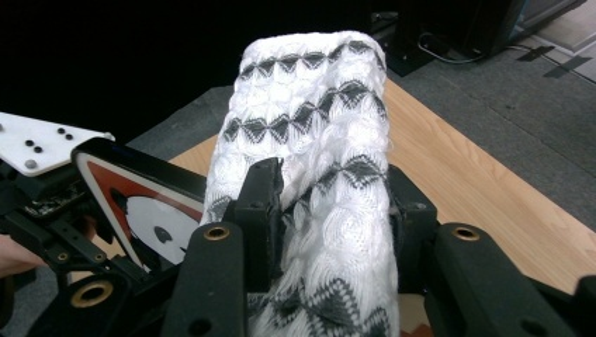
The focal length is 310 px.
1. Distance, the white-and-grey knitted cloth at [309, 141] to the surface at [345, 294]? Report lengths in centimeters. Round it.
5
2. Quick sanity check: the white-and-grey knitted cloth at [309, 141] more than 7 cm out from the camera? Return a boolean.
True
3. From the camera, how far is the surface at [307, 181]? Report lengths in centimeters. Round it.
9
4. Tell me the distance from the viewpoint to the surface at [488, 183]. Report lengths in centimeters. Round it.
42
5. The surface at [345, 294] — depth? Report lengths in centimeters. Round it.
7
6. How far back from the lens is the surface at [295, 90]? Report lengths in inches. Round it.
5
